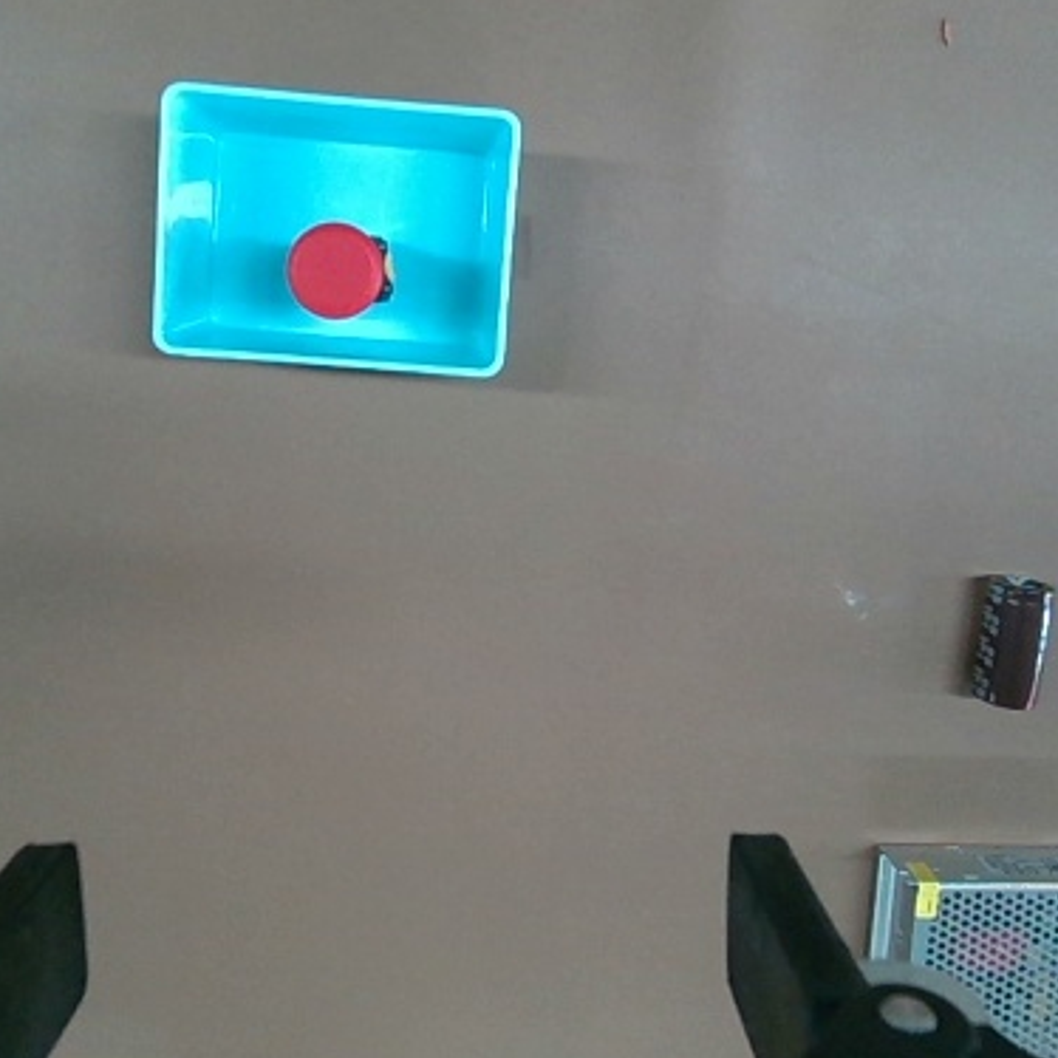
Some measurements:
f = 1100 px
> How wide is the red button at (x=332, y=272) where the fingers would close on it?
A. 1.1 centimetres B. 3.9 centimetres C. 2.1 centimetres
B
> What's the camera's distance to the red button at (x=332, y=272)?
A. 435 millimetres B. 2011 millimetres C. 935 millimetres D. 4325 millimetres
A
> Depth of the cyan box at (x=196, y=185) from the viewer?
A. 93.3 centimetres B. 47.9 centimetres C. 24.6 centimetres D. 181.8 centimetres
B
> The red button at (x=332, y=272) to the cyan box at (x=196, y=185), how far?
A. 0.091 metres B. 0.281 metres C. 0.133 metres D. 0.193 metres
A
